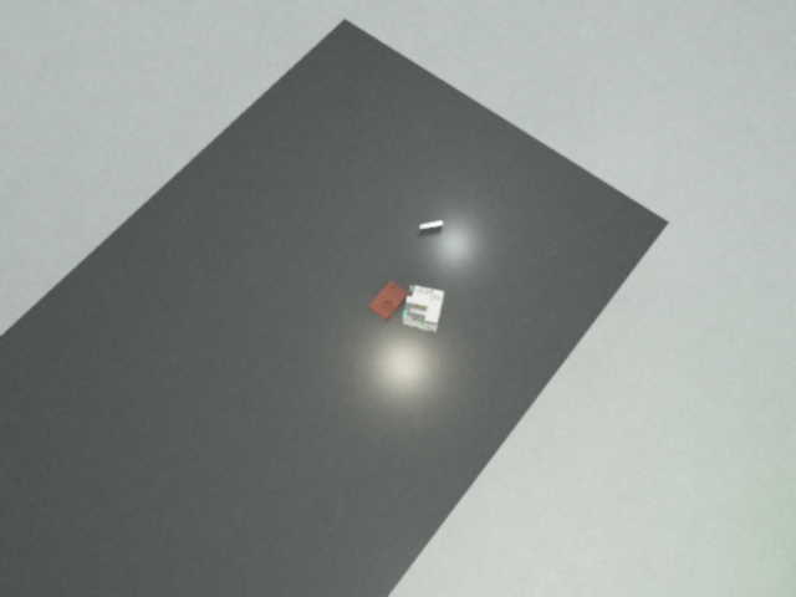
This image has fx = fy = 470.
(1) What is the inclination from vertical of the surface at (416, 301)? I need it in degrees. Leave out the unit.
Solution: 90
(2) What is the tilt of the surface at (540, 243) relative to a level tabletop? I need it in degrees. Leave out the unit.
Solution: 0
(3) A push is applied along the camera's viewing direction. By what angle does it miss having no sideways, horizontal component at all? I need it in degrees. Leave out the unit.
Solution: 18
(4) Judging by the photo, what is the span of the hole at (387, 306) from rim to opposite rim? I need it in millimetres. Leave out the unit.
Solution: 28
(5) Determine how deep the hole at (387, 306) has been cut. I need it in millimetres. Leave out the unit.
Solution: 8
